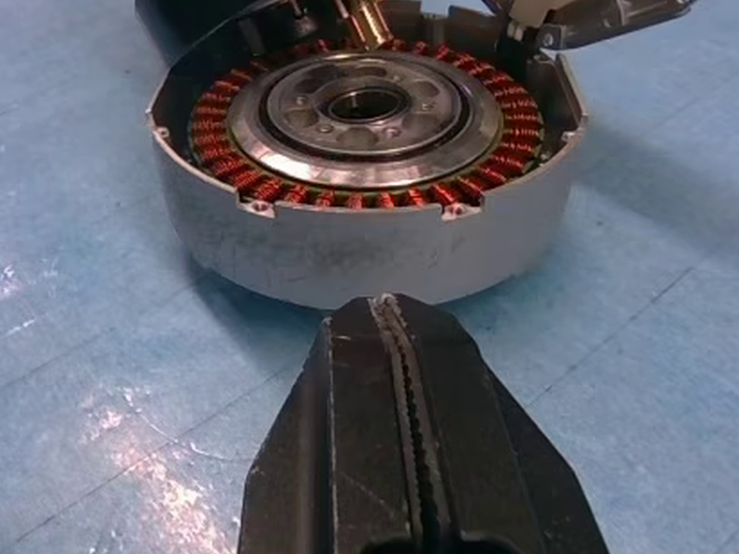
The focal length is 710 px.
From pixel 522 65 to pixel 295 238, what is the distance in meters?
0.085

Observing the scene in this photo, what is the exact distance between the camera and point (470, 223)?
0.132 meters

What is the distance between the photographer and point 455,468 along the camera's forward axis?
0.220 feet

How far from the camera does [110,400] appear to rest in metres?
0.142

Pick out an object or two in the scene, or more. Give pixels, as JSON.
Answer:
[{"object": "motor housing", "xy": [364, 198]}]

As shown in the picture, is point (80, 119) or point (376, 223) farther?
point (80, 119)

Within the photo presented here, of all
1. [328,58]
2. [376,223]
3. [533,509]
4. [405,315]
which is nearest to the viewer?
[533,509]

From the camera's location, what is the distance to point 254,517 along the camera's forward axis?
65 mm

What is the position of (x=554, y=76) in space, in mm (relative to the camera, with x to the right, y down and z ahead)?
(43, -47, 169)

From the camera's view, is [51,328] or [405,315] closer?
[405,315]

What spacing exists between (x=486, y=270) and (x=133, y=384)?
7.5 centimetres

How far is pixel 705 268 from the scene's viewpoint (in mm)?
170

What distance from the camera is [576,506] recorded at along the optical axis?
69 mm

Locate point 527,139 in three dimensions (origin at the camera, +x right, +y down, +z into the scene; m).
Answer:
(0.034, -0.030, 0.156)

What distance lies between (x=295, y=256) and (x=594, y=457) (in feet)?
0.216

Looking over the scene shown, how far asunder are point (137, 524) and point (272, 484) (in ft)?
0.223

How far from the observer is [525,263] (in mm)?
150

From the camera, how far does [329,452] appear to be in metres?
0.068
